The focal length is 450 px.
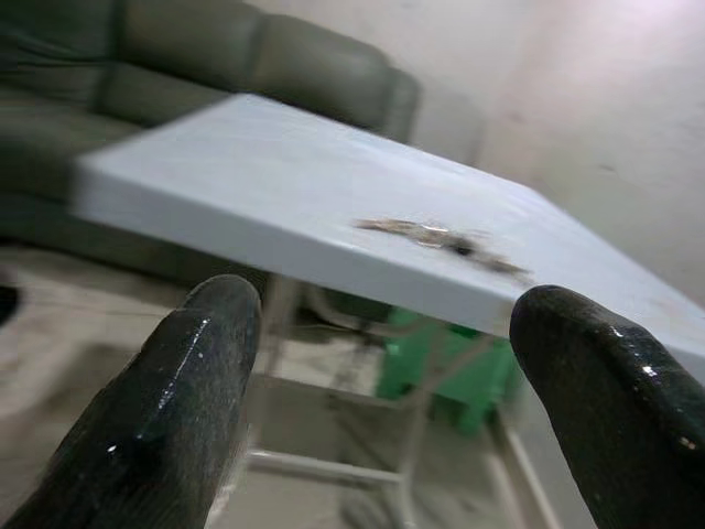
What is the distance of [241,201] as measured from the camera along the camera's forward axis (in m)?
0.411

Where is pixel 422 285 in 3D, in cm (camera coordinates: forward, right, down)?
(40.1, 5.7, 1.9)

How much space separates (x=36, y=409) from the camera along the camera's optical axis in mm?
933

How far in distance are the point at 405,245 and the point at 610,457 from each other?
1.264 ft

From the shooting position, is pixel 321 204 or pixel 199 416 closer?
pixel 199 416

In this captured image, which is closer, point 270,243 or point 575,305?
point 575,305

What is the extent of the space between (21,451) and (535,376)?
1.079m

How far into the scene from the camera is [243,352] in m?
0.092

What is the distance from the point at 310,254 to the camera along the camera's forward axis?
0.387m

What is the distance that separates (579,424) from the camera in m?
0.078

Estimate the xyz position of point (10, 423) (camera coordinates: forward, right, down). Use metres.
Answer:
(0.890, -0.700, 0.319)

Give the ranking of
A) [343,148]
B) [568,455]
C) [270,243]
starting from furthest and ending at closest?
[343,148] > [270,243] > [568,455]

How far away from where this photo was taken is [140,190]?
0.360 meters

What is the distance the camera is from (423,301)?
0.403m

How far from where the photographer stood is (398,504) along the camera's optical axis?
922mm

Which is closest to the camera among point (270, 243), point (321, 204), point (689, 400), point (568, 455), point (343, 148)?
point (689, 400)

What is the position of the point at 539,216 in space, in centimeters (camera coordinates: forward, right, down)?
(83.0, 33.6, -9.0)

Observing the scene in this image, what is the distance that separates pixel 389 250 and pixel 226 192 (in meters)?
0.162

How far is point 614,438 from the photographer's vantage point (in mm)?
68

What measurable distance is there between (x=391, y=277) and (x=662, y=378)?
33.2 centimetres

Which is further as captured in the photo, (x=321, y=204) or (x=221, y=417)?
(x=321, y=204)

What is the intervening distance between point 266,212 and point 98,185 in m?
0.135

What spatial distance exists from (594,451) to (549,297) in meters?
0.032
